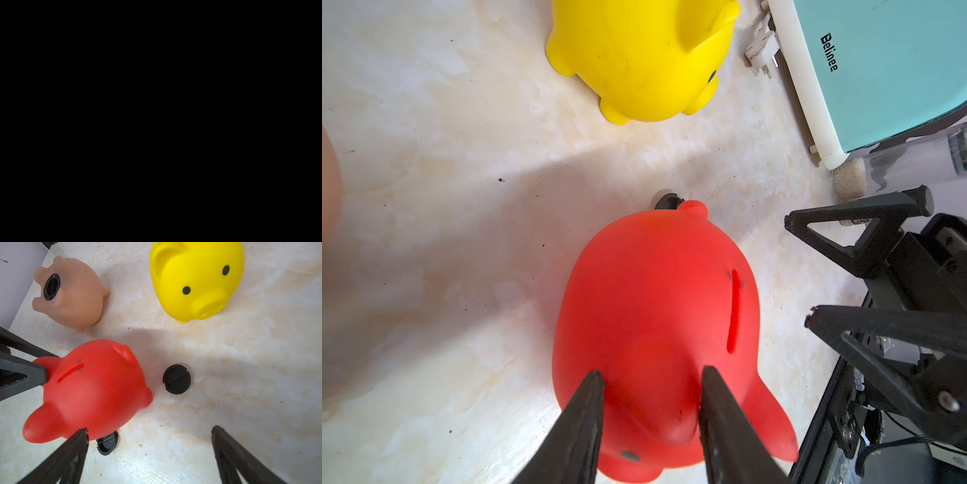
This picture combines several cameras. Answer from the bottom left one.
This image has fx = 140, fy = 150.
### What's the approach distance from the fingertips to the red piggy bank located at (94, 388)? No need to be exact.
~0.04 meters

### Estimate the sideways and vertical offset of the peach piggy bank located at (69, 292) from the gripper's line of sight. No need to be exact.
left 0.13 meters / up 0.08 meters

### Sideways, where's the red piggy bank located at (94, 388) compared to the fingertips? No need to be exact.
left 0.05 meters

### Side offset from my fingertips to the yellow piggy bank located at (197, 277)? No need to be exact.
right 0.04 meters

